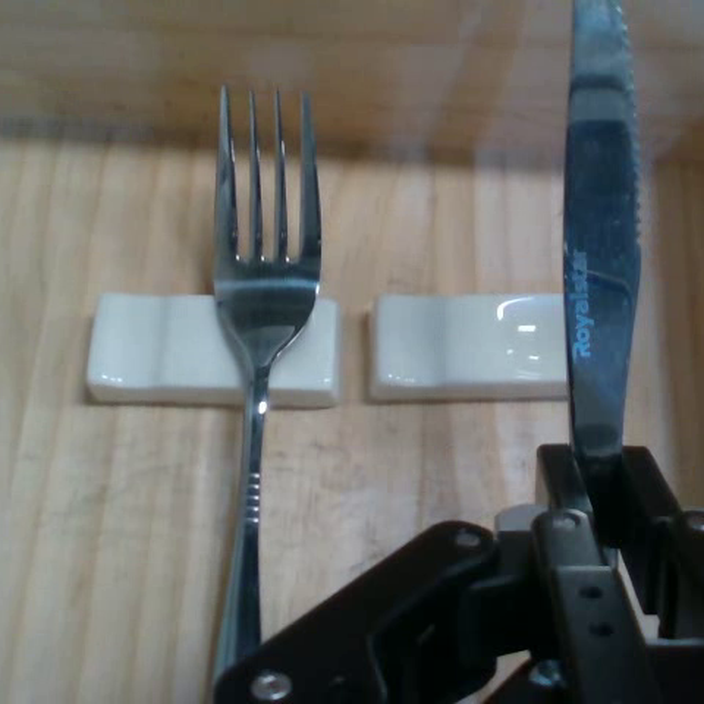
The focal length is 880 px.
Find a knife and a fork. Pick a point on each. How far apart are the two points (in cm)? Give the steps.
Knife: pixel (602, 279), depth: about 18.3 cm
Fork: pixel (263, 294), depth: about 27.7 cm
Gap across the image: about 8.8 cm
Depth gap = 27.7 - 18.3 = 9.4 cm
Distance = sqrt(gap across the image^2 + depth gap^2) = sqrt(8.8^2 + 9.4^2) = 12.9 cm
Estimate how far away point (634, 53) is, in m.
0.278
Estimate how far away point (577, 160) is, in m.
0.187
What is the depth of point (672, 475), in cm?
29.2
